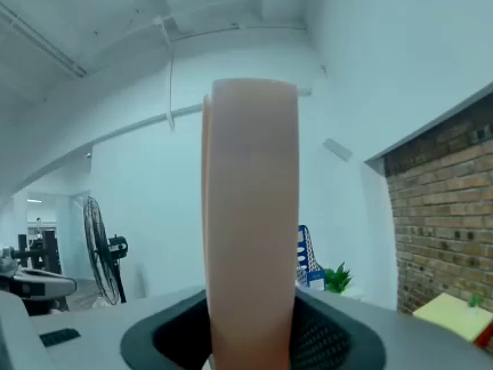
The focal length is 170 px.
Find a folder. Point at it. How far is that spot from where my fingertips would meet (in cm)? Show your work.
Where the fingertips would meet: pixel (241, 285), depth: about 10.7 cm
Folder: pixel (251, 257), depth: about 7.2 cm
Ahead = object depth - fingertip depth = 7.2 - 10.7 = -3.5 cm
Right of the fingertips: about 0.7 cm
Down from the fingertips: about -3.0 cm
Distance = sqrt(ahead^2 + right^2 + down^2) = sqrt((-3.5)^2 + 0.7^2 + (-3.0)^2) = 4.7 cm
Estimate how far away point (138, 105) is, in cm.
133.0
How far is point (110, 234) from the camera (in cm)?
130.1
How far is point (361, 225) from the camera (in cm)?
109.2
